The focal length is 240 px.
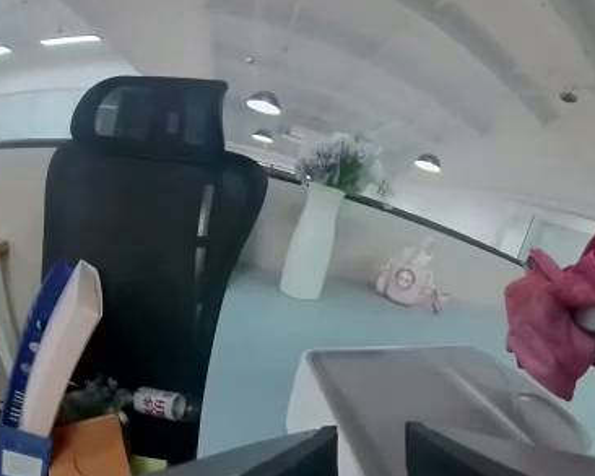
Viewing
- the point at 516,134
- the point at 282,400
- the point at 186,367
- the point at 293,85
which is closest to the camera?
the point at 282,400

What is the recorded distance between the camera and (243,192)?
493 millimetres

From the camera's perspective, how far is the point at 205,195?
49.2 centimetres

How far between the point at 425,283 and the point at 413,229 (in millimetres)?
202

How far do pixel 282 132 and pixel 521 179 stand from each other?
4867mm

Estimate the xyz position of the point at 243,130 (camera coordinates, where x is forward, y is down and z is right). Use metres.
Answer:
(5.708, -2.417, -1.269)

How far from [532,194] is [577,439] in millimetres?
4298

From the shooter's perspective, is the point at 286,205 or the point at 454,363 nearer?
the point at 454,363

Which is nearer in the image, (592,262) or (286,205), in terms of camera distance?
(592,262)

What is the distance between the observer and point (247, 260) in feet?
2.17

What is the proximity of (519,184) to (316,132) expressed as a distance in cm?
428.6

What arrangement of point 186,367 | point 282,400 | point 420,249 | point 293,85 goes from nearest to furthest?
1. point 282,400
2. point 186,367
3. point 420,249
4. point 293,85

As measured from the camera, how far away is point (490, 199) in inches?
136.04

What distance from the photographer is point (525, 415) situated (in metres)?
0.12

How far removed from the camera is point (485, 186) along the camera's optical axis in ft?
11.54

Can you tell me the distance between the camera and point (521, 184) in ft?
9.55

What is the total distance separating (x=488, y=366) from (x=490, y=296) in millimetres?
897

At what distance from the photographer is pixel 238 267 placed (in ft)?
2.05

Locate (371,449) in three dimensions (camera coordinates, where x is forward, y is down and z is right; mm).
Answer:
(101, 119, 36)

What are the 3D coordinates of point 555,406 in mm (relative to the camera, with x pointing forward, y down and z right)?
(123, 168, 266)

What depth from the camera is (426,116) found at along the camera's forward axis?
3913 mm

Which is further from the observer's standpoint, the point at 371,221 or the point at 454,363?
the point at 371,221

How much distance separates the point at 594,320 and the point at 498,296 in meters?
1.05
